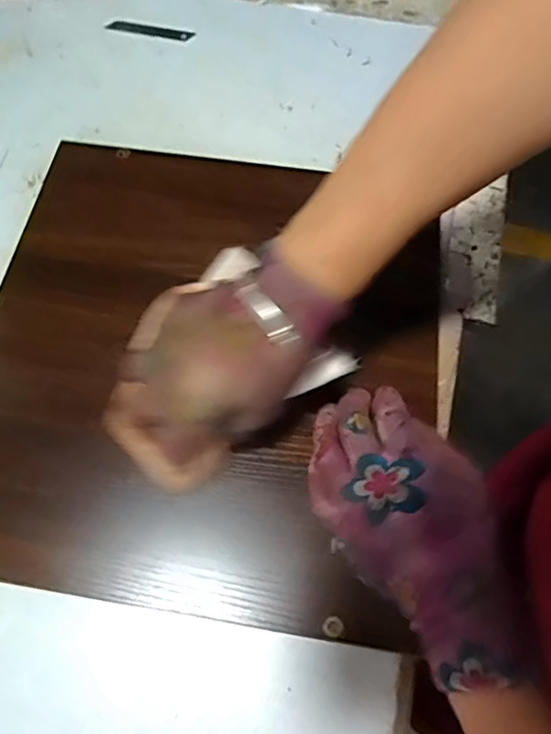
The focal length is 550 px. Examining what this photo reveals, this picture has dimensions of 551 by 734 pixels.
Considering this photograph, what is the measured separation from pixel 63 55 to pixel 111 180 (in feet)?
0.707

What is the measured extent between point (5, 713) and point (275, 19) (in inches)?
27.48

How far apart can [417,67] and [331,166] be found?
0.265 meters

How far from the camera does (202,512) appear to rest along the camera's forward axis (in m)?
0.349

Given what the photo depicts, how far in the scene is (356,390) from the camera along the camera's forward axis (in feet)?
1.275

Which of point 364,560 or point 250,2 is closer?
point 364,560

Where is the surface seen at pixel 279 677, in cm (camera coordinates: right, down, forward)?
(0.2, 18.8, 32.3)

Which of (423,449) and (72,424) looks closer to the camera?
(423,449)

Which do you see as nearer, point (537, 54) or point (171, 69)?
point (537, 54)

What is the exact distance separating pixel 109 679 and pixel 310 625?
124 mm

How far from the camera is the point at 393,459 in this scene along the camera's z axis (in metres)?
0.320

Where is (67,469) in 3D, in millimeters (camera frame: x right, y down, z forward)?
(-142, 70, 359)

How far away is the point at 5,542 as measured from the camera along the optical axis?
33.5cm

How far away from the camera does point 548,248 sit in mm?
1669

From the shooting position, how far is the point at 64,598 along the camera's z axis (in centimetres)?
32.6

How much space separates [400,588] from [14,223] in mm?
422

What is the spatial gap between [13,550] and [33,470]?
0.170 feet

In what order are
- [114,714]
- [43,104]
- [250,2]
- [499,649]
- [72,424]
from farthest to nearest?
1. [250,2]
2. [43,104]
3. [72,424]
4. [114,714]
5. [499,649]

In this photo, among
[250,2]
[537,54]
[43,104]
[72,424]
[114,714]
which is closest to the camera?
[537,54]

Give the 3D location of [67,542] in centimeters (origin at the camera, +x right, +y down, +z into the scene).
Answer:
(-13.3, 11.3, 33.8)

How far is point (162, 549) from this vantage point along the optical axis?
33.9 centimetres

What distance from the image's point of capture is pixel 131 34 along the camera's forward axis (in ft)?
1.989

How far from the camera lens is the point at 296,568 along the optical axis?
13.38 inches
